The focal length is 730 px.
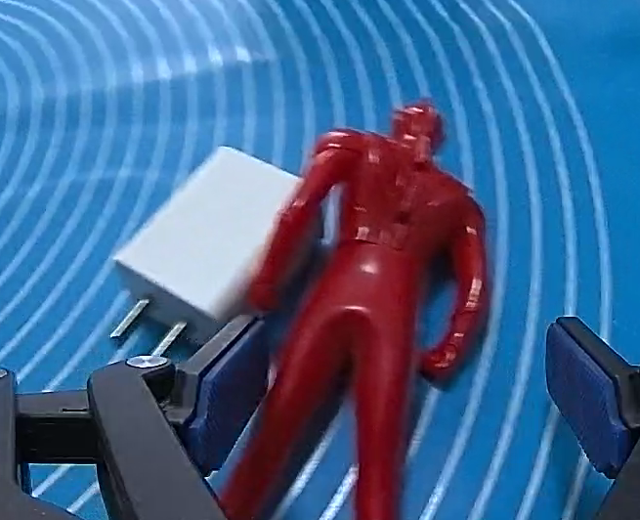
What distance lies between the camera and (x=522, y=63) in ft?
0.807

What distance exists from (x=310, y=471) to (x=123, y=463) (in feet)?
0.309

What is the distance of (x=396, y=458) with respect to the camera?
15.1cm

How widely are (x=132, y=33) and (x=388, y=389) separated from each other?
0.187 metres

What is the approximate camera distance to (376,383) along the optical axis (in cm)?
15.4

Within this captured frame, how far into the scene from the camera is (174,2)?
283 millimetres

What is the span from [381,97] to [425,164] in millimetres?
60

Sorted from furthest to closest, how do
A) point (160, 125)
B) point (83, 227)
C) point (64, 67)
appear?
point (64, 67)
point (160, 125)
point (83, 227)

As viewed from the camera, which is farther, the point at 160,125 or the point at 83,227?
the point at 160,125

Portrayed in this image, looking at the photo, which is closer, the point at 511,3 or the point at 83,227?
the point at 83,227

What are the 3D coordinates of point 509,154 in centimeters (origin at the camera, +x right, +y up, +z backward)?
(5.8, 3.2, -22.0)

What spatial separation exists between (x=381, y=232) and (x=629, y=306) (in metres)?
0.071

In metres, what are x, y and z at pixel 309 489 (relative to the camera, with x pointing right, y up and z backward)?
(-0.003, -0.052, -0.162)

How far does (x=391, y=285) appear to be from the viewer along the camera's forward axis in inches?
6.58

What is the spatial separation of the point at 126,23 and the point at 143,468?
0.238 meters

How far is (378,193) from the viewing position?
7.03 inches

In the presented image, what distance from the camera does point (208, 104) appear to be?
0.797 ft

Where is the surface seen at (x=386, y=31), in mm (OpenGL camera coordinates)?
(24, 84, -260)

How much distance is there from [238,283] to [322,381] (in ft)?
0.099

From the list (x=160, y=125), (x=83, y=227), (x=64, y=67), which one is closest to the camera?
(x=83, y=227)

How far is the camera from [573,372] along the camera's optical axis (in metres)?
0.113

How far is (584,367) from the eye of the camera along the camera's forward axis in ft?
0.352

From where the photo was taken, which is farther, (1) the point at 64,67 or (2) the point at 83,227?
(1) the point at 64,67
